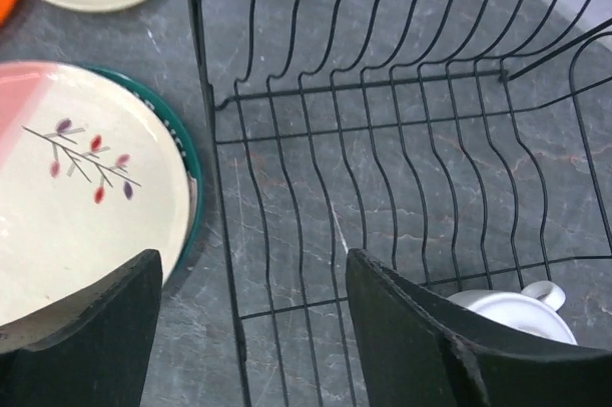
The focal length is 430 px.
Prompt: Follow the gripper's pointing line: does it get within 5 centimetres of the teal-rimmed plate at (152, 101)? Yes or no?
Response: No

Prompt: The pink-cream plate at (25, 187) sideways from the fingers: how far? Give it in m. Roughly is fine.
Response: left: 0.16

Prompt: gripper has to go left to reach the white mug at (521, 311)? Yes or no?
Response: No

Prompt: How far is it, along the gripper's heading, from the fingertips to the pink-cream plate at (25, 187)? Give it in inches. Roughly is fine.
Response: 5

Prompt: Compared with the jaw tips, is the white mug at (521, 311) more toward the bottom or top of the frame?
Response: Bottom

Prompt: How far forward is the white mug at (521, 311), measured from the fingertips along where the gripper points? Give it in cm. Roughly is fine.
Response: 5

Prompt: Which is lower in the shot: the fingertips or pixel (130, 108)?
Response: The fingertips

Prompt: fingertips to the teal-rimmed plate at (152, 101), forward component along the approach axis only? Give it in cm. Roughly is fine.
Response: 20

